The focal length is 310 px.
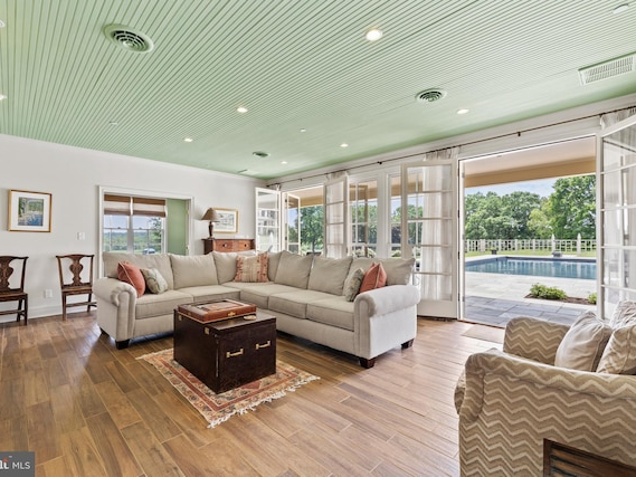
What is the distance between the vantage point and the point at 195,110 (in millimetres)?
3420

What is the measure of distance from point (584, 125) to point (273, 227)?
528 cm

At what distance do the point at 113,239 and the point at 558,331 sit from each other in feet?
26.5

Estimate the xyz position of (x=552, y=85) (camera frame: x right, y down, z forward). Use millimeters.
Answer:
(2180, -1425, 2930)

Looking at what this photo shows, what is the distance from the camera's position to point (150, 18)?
1.98 meters

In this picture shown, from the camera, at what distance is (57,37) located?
2.17m

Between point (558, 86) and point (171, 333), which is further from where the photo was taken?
point (171, 333)

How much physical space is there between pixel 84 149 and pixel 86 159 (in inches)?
6.1

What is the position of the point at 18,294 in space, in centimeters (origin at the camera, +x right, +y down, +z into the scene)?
(-391, 73, 404)

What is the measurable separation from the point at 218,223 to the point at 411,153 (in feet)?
13.5

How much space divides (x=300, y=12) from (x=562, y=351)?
236cm

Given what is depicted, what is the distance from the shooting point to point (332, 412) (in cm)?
203

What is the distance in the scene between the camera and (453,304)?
4328 mm

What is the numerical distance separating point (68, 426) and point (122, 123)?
3.33 metres

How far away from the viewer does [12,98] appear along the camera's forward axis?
3125 mm

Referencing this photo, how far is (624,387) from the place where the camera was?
3.37ft

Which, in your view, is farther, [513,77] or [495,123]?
[495,123]

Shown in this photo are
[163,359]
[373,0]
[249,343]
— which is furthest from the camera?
[163,359]

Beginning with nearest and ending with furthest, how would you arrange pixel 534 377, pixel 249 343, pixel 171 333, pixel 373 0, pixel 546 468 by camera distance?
pixel 546 468
pixel 534 377
pixel 373 0
pixel 249 343
pixel 171 333

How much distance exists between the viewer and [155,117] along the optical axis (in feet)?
11.9

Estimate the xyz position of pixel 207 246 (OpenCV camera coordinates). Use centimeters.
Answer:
(-226, 16, 633)

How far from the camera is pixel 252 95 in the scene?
3085 millimetres

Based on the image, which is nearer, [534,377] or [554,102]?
[534,377]
